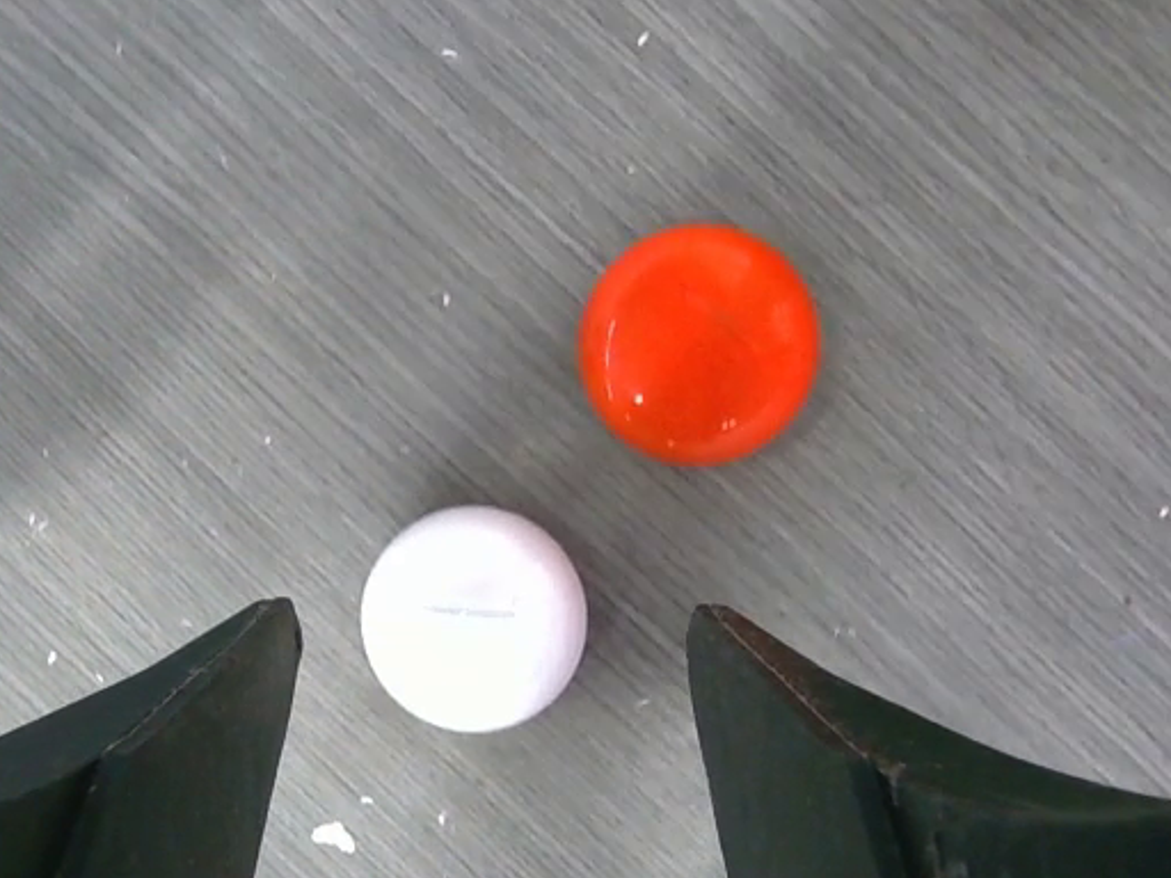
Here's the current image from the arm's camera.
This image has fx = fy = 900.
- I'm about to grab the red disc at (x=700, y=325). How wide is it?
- ~4.8 cm
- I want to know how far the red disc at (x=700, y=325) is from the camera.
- ~17.9 cm
